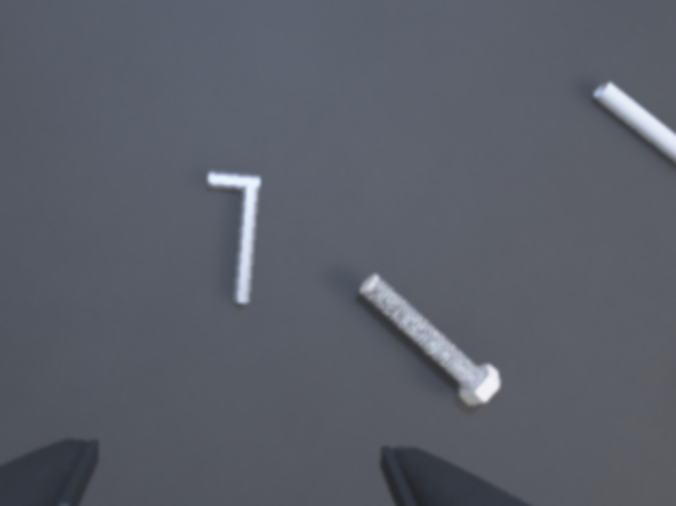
Input: How far off is the bolt at (x=434, y=344) from whoever took this picture? (in inches) No need to be exact. Tell me briefly.
Output: Roughly 9 in from the viewpoint.
Input: distance camera the hex key at (x=245, y=226)
(in inches) No need to be exact. Tell me briefly.
Output: Roughly 9 in.
Input: For pixel (x=565, y=286) and pixel (x=136, y=54), which is farther from the camera? Answer in a sentence.
Output: It would be pixel (x=565, y=286).
Input: If I'm looking through this camera, how far away is pixel (x=71, y=286)? (in inches) No need to be exact. Tell me briefly.
Output: 8 in or so.
Input: Depth to pixel (x=35, y=11), please. (in inches) No need to be exact. Tell me briefly.
Output: Around 8 in.
Input: depth of pixel (x=140, y=194)
(in inches) No need to be exact. Tell me briefly.
Output: Somewhere near 9 in.
Input: How far apart are pixel (x=140, y=194) and pixel (x=35, y=11) in real space, point to point? (in inches) No need to be exact. Tell me briefly.
Output: Close to 3 in.
Input: From this vantage point, how far off is pixel (x=395, y=305)? (in inches) No need to be exact. Tell me briefly.
Output: Close to 9 in.
